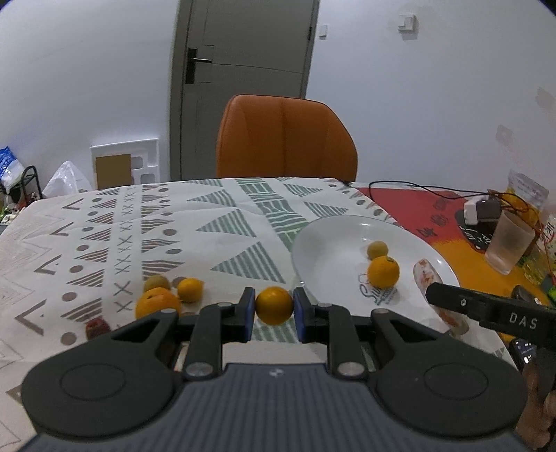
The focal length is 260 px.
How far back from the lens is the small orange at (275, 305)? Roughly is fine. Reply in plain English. It's about 131 millimetres away.
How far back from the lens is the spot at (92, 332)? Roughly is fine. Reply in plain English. It's about 168 millimetres away.
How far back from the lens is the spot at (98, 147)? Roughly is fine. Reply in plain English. It's about 1277 millimetres away.
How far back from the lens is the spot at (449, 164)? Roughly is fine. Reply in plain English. It's about 760 millimetres away.
